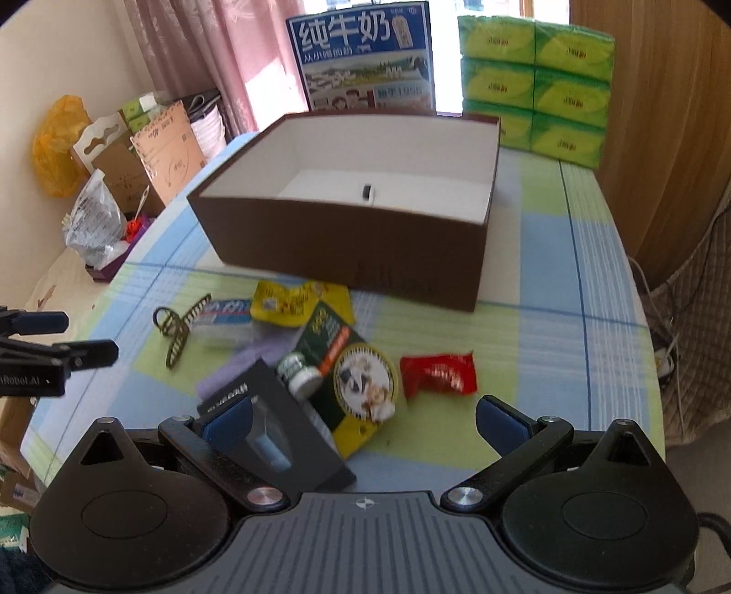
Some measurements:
Prompt: Can you measure the brown open box at column 347, row 242 to the black box at column 283, row 434? In cm, please.
Response: 18.9 centimetres

Prompt: Find the depth of the red packet at column 439, row 375. In cm, please.
Response: 27.9 centimetres

Prompt: Of the brown open box at column 347, row 242 and the small bottle at column 305, row 380, which lies nearer to the camera?
Response: The small bottle

Prompt: What's the camera's distance to the yellow snack packet at column 297, row 299? In cm, please.
Response: 36.7 centimetres

Prompt: Roughly how much farther back than the black box at column 283, row 434 is pixel column 467, row 285? In cm, please.
Response: 6.4 centimetres

Prompt: Report the depth value at pixel column 183, row 112. In cm, please.
Response: 115.5 centimetres

Prompt: i need the depth for pixel column 643, row 320
In cm, please.
Response: 29.9 centimetres

Prompt: Checking: how far is pixel column 542, row 273 from my camera right now? In cm, please.
Response: 36.2 centimetres

